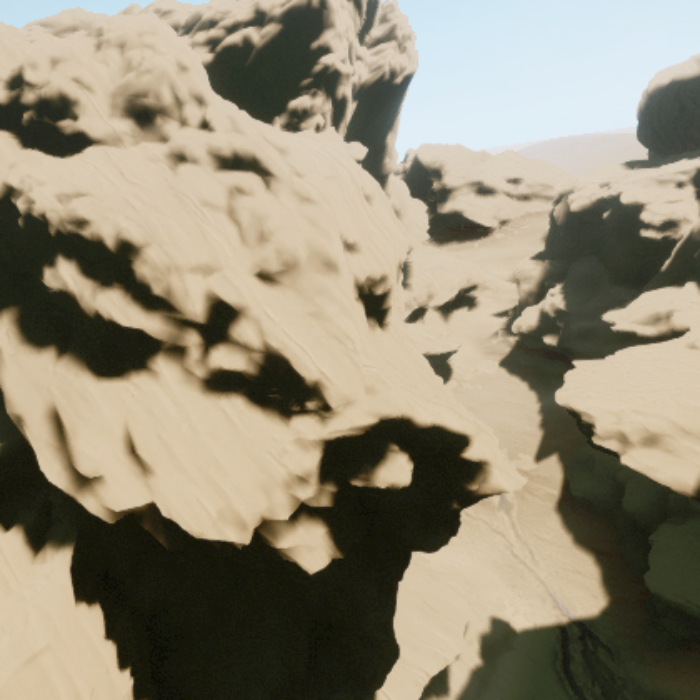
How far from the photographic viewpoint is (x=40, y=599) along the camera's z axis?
65.5 ft

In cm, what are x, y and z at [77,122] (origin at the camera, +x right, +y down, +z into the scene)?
(-1679, -1409, 3153)

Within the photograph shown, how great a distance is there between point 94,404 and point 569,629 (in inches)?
1434

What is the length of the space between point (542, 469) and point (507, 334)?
878 inches

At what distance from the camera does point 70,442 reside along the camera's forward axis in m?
23.4

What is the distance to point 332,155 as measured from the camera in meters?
34.7

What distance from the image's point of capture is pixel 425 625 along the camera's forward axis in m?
37.5

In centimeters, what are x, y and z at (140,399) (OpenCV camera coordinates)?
(-961, 213, 2492)

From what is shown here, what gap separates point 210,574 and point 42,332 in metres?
14.1

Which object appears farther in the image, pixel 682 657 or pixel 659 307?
pixel 659 307

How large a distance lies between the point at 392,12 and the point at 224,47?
971 inches

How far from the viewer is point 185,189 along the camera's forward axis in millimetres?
29623

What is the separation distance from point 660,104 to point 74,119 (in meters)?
76.2

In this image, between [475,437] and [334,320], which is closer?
[475,437]

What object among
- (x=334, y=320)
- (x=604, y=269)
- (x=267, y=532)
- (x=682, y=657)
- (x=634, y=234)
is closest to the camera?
(x=267, y=532)

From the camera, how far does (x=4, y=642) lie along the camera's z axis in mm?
17774

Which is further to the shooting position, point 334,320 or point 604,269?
point 604,269

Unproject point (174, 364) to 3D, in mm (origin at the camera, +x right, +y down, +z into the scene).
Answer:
(-8571, 560, 26232)

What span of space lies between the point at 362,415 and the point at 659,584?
24.9 meters

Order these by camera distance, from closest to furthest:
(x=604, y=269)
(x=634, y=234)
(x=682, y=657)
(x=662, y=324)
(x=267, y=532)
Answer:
1. (x=267, y=532)
2. (x=682, y=657)
3. (x=662, y=324)
4. (x=634, y=234)
5. (x=604, y=269)

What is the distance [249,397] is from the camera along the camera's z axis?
26416 mm

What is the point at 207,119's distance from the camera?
33.0 m

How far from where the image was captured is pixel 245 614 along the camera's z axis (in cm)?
2530
